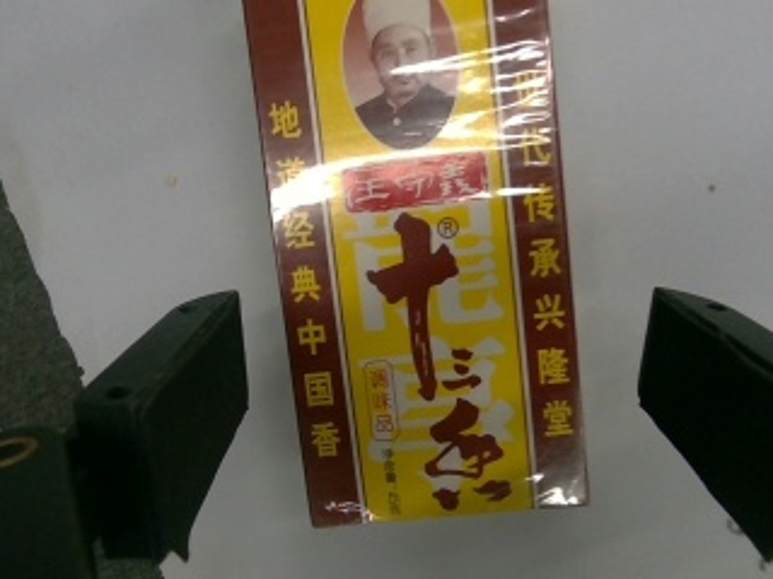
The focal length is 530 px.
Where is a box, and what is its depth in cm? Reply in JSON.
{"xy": [404, 83], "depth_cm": 9.9}
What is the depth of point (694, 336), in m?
0.080
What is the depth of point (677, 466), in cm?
13.2
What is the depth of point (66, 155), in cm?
13.2
